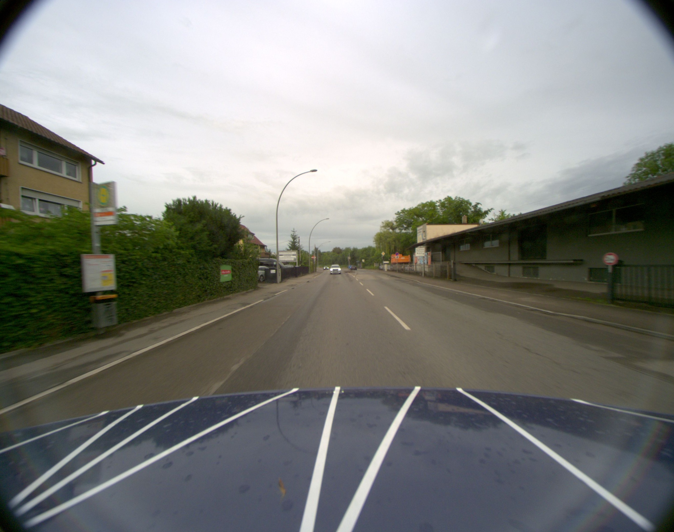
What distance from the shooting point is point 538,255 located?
17459 mm

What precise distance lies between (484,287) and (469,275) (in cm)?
731

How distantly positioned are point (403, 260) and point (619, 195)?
116ft

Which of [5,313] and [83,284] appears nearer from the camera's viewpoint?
[5,313]

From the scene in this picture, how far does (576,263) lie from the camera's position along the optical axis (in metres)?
13.9

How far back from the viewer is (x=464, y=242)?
28117 millimetres

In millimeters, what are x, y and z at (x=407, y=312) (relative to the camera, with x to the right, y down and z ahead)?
(2456, 1536, 8358)

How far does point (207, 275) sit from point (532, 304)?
13.5 metres

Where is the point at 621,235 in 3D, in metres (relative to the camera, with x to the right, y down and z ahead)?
(14.33, -1.65, 11.99)

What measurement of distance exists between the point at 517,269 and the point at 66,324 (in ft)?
81.1

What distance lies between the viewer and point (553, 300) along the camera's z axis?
10071 millimetres

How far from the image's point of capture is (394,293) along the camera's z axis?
1394 centimetres

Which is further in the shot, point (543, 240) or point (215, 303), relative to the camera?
point (543, 240)

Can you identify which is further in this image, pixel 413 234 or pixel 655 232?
pixel 413 234

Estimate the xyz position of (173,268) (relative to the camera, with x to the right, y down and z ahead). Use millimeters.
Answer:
(-5598, -7, 8013)

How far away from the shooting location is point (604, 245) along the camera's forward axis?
12728 mm

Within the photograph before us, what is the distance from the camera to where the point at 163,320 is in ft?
24.2

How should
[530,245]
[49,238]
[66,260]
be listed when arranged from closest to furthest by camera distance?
[66,260], [49,238], [530,245]

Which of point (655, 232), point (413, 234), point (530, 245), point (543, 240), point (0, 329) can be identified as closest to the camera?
point (0, 329)

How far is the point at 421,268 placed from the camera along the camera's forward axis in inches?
1201

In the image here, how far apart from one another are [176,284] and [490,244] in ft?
83.3

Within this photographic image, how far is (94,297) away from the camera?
530 cm

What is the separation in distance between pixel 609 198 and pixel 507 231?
10171mm
